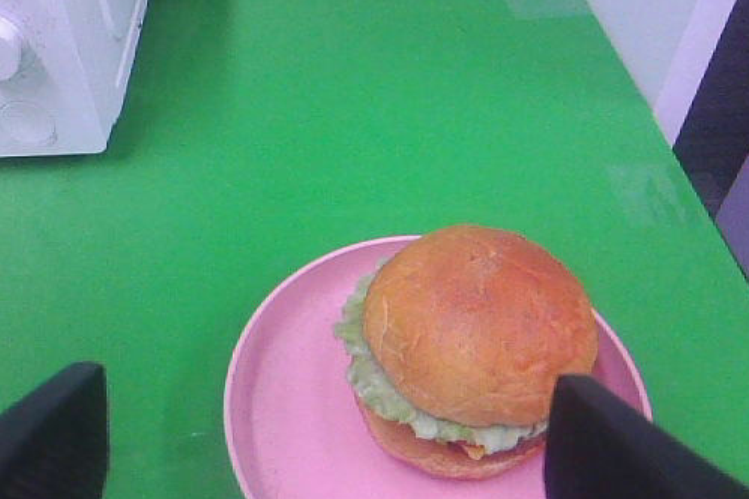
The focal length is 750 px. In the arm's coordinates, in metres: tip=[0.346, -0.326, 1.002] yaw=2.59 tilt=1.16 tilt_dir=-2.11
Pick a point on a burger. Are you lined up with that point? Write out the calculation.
Burger: at (473, 350)
Where the gripper would land if lowered straight down: below the picture
Offset right in the picture ≈ 0.059 m
Offset up in the picture ≈ 0.121 m
Picture right, in the arm's axes = (cos(yaw), sin(yaw)) = (cos(2.59), sin(2.59)) = (-0.852, 0.524)
Picture up, in the arm's axes = (-sin(yaw), cos(yaw)) = (-0.524, -0.852)
Move = offset right * picture right + offset up * picture up = 0.059 * (-0.852, 0.524) + 0.121 * (-0.524, -0.852) = (-0.114, -0.072) m
Target = tip + move = (0.346, -0.326) + (-0.114, -0.072) = (0.232, -0.398) m
Distance to move = sqrt((-0.114)^2 + (-0.072)^2) = 0.135 m
Lined up (within 0.02 m)? 0.135 >= 0.02, so no
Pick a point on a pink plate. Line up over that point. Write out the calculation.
Pink plate: at (305, 493)
Where the gripper would land if lowered straight down: below the picture
Offset right in the picture ≈ -0.013 m
Offset up in the picture ≈ 0.103 m
Picture right, in the arm's axes = (cos(yaw), sin(yaw)) = (cos(2.59), sin(2.59)) = (-0.852, 0.524)
Picture up, in the arm's axes = (-sin(yaw), cos(yaw)) = (-0.524, -0.852)
Move = offset right * picture right + offset up * picture up = -0.013 * (-0.852, 0.524) + 0.103 * (-0.524, -0.852) = (-0.043, -0.095) m
Target = tip + move = (0.346, -0.326) + (-0.043, -0.095) = (0.303, -0.421) m
Distance to move = sqrt((-0.043)^2 + (-0.095)^2) = 0.104 m
Already lined up (within 0.02 m)? 0.104 >= 0.02, so no
